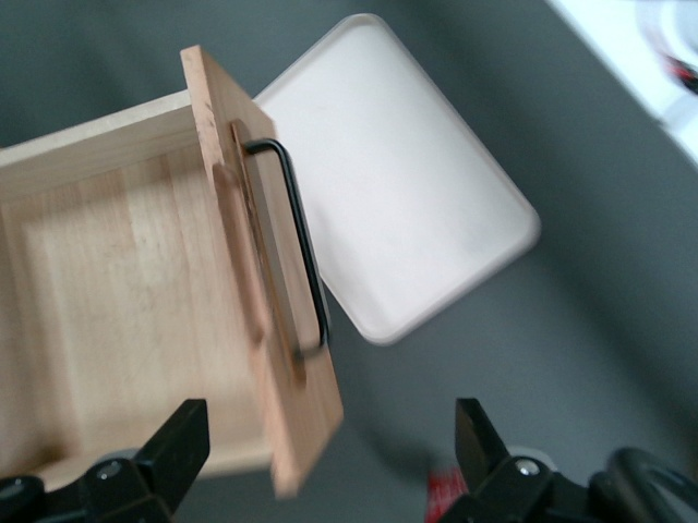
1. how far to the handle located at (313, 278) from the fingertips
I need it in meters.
0.139 meters.
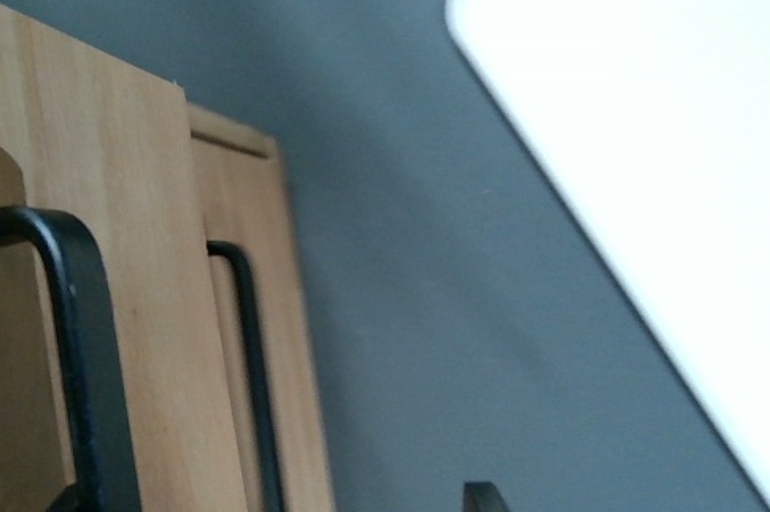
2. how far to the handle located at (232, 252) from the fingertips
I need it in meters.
0.159 meters.
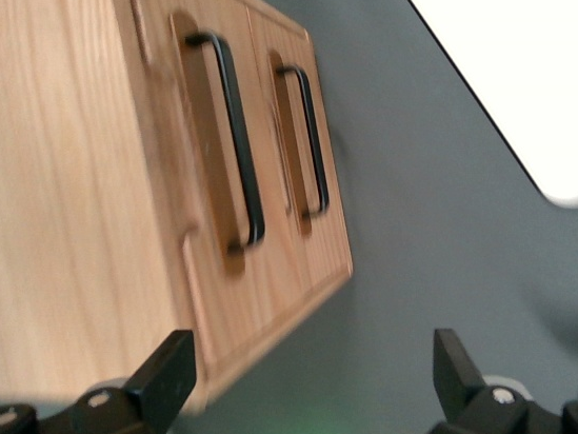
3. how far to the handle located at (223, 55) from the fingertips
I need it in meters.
0.221 meters.
